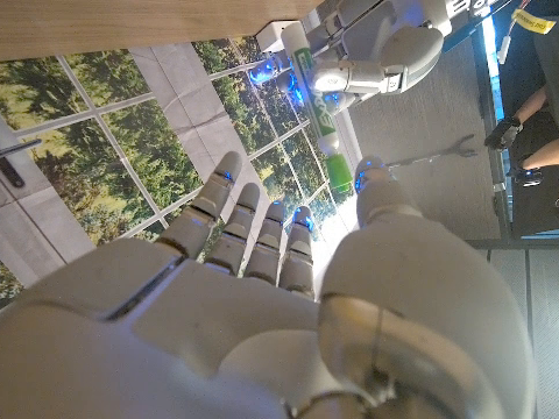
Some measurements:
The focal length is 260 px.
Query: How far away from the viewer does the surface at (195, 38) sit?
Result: 61.8 cm.
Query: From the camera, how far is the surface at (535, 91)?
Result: 137.8 cm.
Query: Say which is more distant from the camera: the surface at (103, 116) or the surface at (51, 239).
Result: The surface at (103, 116).
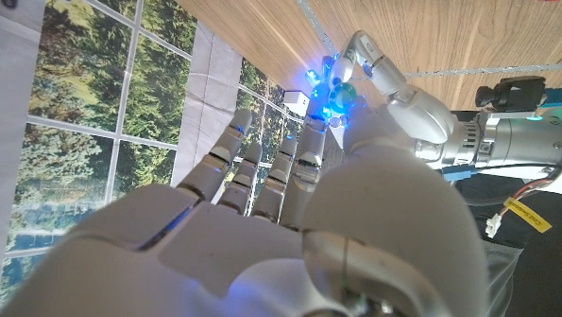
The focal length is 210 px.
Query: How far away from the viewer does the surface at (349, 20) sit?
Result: 40.3 cm.
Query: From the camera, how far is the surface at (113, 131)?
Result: 40.6 cm.
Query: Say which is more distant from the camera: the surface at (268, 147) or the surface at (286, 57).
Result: The surface at (268, 147).
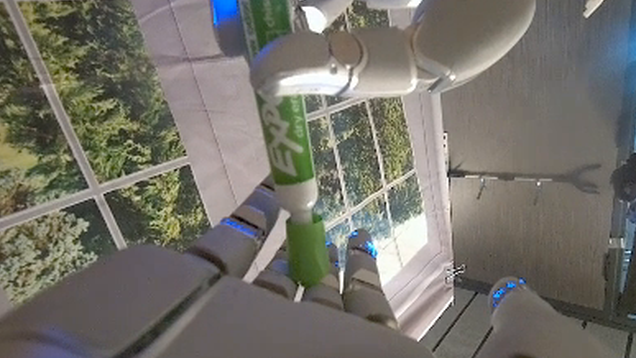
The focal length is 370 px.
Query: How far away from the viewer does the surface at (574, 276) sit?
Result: 182.8 cm.
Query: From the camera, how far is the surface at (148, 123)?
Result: 52.3 cm.
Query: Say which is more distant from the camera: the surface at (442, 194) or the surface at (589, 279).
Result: The surface at (589, 279).
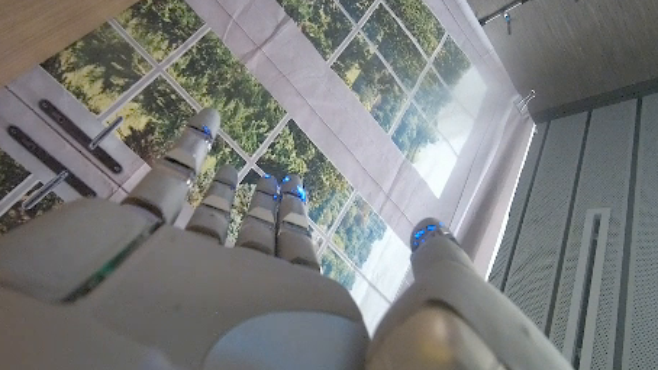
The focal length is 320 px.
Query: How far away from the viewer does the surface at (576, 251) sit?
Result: 168.1 cm.
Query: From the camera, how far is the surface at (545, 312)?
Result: 159.7 cm.
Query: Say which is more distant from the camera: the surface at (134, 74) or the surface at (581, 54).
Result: The surface at (581, 54).
